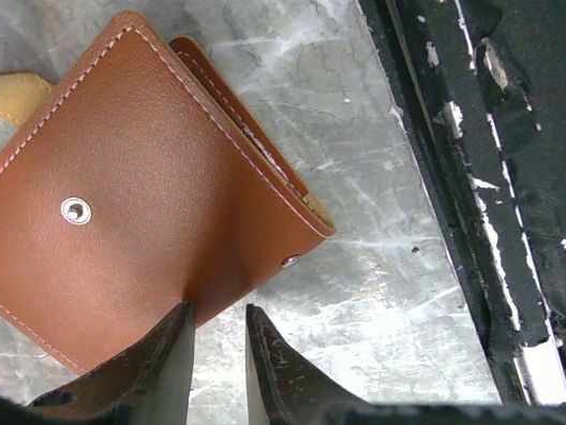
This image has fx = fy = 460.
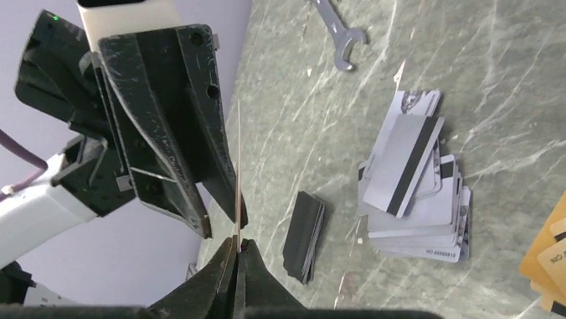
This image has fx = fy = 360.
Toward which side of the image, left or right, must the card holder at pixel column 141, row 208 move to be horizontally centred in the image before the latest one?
Right.
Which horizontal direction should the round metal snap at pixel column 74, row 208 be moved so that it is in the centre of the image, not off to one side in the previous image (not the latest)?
Right.
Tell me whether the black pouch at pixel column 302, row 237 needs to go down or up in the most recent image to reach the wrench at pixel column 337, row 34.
Up.
